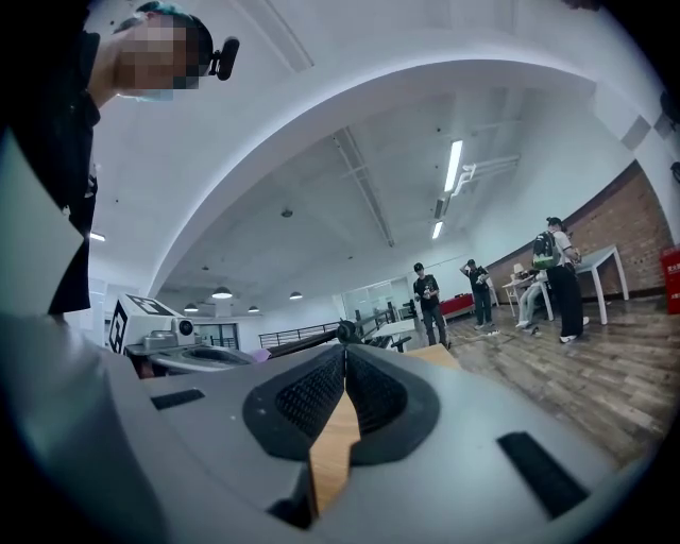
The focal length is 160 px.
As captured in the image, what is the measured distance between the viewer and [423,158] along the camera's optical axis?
2.583 meters

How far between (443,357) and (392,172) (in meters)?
3.205

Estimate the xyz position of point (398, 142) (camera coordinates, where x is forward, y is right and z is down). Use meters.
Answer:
(2.229, 0.941, -2.041)

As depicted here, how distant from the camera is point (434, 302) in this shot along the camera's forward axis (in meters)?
3.105

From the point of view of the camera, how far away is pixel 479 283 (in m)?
3.343

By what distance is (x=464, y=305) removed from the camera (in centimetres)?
489.6

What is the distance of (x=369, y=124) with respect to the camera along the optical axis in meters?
1.904

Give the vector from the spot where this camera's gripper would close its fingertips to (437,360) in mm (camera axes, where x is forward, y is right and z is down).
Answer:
(669, 554, 495)

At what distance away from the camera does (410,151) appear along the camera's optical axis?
241.9cm

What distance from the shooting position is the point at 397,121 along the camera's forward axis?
1.868 metres

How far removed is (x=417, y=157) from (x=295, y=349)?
348.8cm

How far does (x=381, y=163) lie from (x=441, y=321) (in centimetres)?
338.3

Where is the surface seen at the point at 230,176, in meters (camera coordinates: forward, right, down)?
(0.959, -0.823, -0.652)

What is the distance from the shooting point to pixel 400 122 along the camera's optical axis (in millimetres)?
1884

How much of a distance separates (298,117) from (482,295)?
4.968 meters

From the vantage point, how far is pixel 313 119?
75.7 centimetres

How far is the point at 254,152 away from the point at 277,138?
0.185m

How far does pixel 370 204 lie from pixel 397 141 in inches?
59.15

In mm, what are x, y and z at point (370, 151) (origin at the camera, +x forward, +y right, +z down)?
(2352, 467, -1906)
